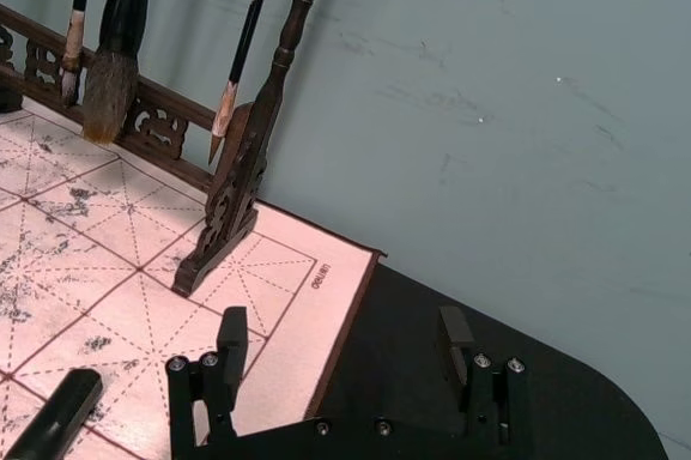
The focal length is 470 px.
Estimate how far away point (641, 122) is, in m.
0.341
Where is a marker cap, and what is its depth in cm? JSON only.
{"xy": [58, 418], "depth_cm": 20.2}
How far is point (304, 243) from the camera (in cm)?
40.2
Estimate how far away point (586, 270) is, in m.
0.388
